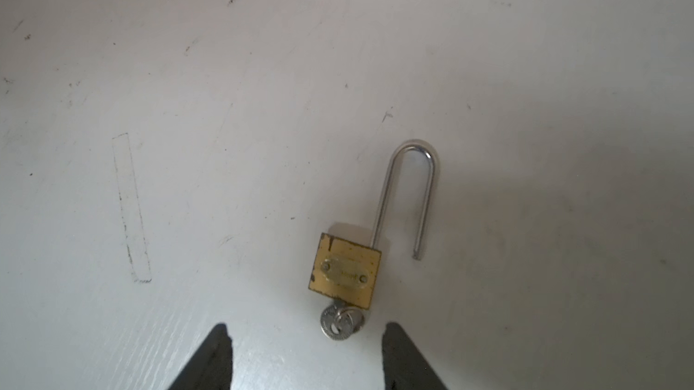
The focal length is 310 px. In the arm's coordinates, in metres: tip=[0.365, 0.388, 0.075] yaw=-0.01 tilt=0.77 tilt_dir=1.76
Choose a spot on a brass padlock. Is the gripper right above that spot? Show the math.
Brass padlock: at (347, 262)
Spot straight below the gripper: (327, 311)
Error right in the image ~ 0.011 m
Error up in the image ~ 0.021 m
Image right, in the arm's axes = (cos(yaw), sin(yaw)) = (cos(-0.01), sin(-0.01)) = (1.000, -0.010)
Image up, in the arm's axes = (-sin(yaw), cos(yaw)) = (0.010, 1.000)
Move = error right * image right + error up * image up = 0.011 * (1.000, -0.010) + 0.021 * (0.010, 1.000) = (0.011, 0.021) m
New position = tip + move = (0.365, 0.388) + (0.011, 0.021) = (0.376, 0.409) m
Length of the move = sqrt(0.011**2 + 0.021**2) = 0.024 m
Lined up (within 0.02 m)? 0.024 >= 0.02, so no
